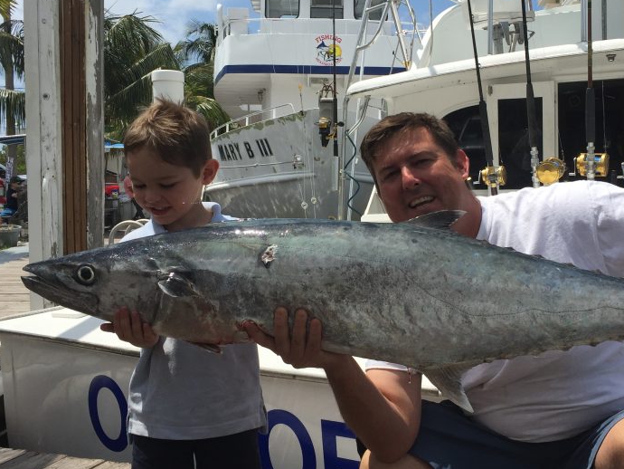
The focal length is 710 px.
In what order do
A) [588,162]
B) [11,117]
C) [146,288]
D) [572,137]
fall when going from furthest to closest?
[11,117] > [572,137] > [588,162] > [146,288]

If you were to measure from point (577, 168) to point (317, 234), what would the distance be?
3011 mm

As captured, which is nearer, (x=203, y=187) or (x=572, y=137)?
(x=203, y=187)

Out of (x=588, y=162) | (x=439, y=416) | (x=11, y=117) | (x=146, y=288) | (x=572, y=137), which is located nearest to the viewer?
(x=146, y=288)

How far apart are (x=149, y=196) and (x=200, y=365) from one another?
51 cm

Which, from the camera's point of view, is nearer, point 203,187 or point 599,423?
point 599,423

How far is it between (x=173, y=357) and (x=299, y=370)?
1.07m

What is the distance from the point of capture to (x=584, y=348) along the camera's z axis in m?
1.88

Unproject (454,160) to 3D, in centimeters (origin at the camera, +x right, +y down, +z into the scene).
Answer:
(41, -21, 201)

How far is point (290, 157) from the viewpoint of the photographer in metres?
11.5

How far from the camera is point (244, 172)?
12.3 metres

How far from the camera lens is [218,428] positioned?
6.81 ft

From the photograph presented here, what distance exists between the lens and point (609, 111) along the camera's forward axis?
498cm

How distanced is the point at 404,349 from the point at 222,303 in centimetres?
42

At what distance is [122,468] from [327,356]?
2053 mm

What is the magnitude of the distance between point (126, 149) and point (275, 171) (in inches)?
380

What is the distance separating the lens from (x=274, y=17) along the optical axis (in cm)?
1710

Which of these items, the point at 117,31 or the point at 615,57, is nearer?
the point at 615,57

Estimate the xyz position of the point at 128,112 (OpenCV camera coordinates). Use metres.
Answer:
(-6.12, -4.09, 24.20)

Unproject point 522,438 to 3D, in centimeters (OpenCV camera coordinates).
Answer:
(59, 57, 194)

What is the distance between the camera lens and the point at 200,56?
109ft

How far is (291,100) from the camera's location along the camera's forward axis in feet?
56.5

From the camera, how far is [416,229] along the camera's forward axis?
5.24ft
